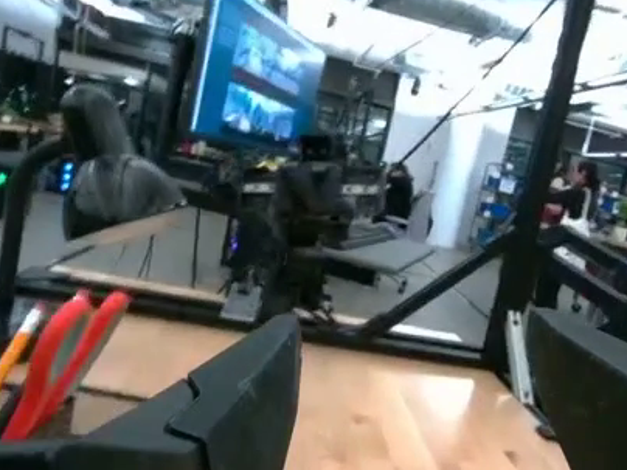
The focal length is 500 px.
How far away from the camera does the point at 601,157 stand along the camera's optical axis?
4714mm

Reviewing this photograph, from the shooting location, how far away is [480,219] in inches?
203.82

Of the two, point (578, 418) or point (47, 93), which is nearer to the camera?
point (578, 418)

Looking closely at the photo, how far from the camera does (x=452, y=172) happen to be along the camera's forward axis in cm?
522.5

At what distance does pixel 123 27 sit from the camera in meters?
4.947

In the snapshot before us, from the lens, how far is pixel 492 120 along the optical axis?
504.7 cm

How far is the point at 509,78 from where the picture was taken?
4.705 meters

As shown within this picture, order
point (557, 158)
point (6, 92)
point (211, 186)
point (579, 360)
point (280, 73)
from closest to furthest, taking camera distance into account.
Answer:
point (579, 360), point (557, 158), point (211, 186), point (280, 73), point (6, 92)

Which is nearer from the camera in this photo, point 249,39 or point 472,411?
point 472,411

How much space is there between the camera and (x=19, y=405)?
0.882ft

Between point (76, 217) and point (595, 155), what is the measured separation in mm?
5247

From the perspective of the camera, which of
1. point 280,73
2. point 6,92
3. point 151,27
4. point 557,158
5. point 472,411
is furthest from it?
point 151,27

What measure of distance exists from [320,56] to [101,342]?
1641 mm

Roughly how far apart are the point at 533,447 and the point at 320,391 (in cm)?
25.7

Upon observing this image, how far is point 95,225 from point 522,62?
4.733 meters

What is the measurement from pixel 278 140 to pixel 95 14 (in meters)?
4.159

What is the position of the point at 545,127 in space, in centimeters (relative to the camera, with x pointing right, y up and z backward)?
(35.3, 16.3, -73.0)

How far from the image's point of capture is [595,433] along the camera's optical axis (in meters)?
0.075

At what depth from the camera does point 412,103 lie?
513.4cm

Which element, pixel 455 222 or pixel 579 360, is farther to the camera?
pixel 455 222

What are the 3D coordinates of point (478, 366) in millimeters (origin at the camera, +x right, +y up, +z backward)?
(267, -213, -785)

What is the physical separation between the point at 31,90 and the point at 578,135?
5117mm

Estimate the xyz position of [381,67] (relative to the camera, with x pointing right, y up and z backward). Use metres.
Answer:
(0.696, 1.702, -5.066)
